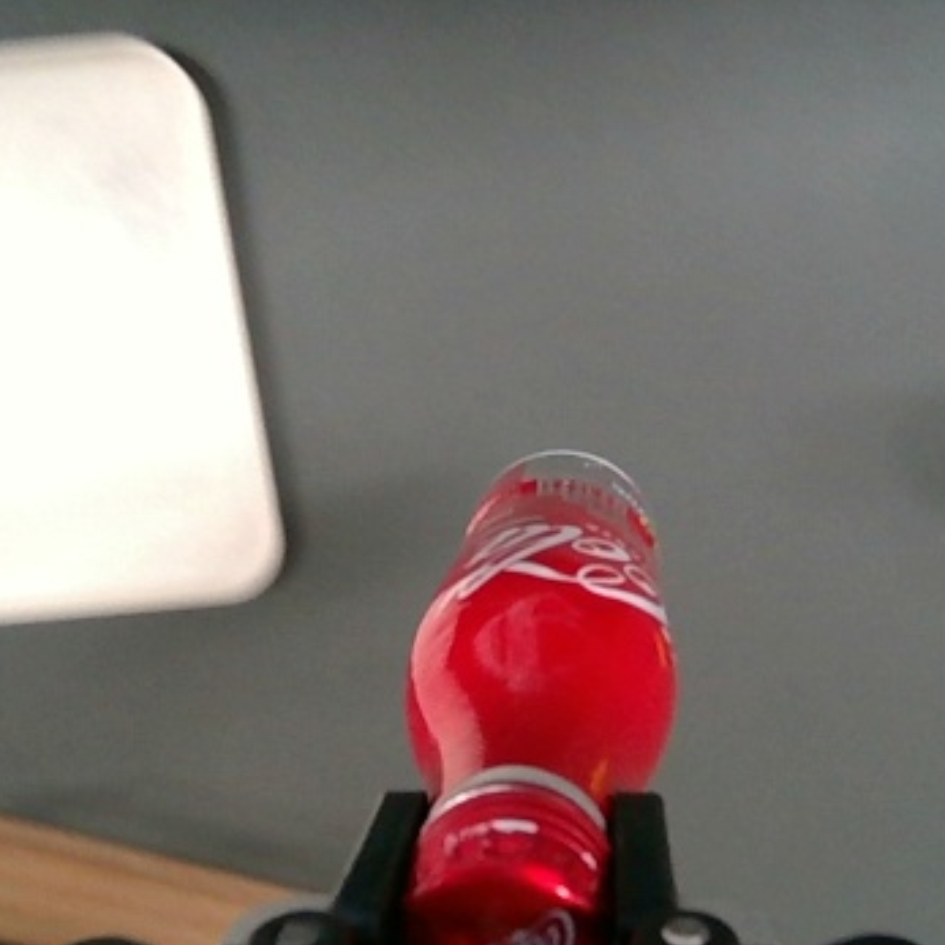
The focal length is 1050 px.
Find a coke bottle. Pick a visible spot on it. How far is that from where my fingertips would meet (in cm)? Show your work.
Where the fingertips would meet: at (505, 855), depth ~ 15.5 cm
Coke bottle: at (543, 649), depth ~ 17.0 cm
Forward = object depth - fingertip depth = 17.0 - 15.5 = 1.5 cm
Right of the fingertips ~ 0.5 cm
Down from the fingertips ~ -2.8 cm
Total distance = sqrt(forward**2 + right**2 + down**2) = sqrt(1.5**2 + 0.5**2 + (-2.8)**2) = 3.2 cm
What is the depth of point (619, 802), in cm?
14.2
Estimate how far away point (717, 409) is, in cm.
51.8
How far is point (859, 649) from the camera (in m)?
0.560
